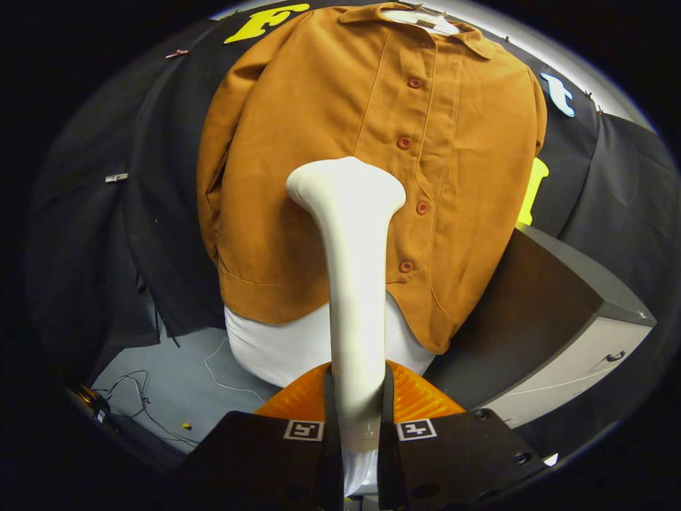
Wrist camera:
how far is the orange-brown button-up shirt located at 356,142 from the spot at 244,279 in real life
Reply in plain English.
Between the spot at 244,279 and the orange-brown button-up shirt located at 356,142, the distance is 0.224 m.

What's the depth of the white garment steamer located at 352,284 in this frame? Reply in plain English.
Seen from the camera, the white garment steamer located at 352,284 lies at a depth of 0.116 m.

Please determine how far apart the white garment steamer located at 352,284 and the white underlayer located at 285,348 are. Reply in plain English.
Measured in 3D, the distance from the white garment steamer located at 352,284 to the white underlayer located at 285,348 is 0.246 m.

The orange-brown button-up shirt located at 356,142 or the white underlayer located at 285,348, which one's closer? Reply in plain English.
Between the white underlayer located at 285,348 and the orange-brown button-up shirt located at 356,142, the one that comes first in depth is the orange-brown button-up shirt.

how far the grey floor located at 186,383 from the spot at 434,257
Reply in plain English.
The 3D distance between the grey floor located at 186,383 and the spot at 434,257 comes to 1.506 m.

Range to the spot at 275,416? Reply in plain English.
The spot at 275,416 is at a depth of 0.072 m.

